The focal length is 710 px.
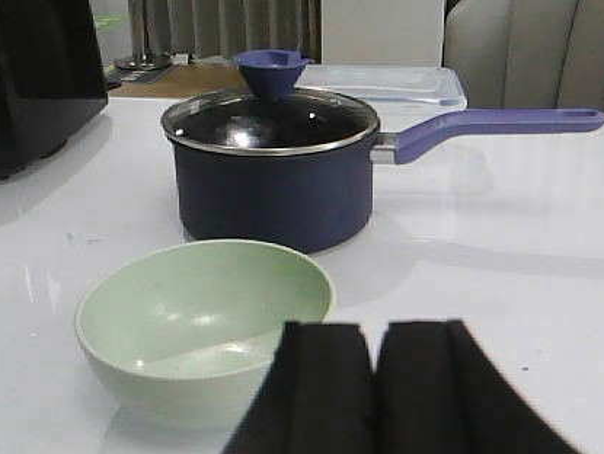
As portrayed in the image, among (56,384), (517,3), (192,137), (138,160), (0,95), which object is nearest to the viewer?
(56,384)

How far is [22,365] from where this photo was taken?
0.444 m

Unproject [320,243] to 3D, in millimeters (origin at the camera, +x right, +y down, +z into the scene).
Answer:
(15, 13, 555)

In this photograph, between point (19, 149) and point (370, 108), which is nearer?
point (370, 108)

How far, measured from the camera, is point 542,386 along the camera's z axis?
413 mm

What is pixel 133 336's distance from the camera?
1.458ft

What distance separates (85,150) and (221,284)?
1.198 ft

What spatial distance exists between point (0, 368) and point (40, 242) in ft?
0.533

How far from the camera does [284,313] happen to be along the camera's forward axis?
45.4cm

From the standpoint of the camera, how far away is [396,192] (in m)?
0.664

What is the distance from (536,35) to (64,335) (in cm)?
136.5

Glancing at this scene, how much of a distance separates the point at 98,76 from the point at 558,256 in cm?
56.3

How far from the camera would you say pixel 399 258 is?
0.552 m

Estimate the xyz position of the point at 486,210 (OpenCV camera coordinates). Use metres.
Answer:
(0.165, -0.015, 0.628)

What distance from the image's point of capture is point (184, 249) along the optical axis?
1.497ft

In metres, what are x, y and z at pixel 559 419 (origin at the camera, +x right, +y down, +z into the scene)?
(0.140, 0.104, 0.388)

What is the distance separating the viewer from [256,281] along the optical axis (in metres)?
0.467

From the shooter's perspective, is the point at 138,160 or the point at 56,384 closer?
the point at 56,384

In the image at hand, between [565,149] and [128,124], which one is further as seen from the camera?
[128,124]

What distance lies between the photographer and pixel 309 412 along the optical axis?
8.9 centimetres

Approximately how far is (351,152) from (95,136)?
0.384 m

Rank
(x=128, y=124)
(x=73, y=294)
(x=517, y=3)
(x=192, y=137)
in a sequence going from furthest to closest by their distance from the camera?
1. (x=517, y=3)
2. (x=128, y=124)
3. (x=192, y=137)
4. (x=73, y=294)

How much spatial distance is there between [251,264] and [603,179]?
40.5 centimetres
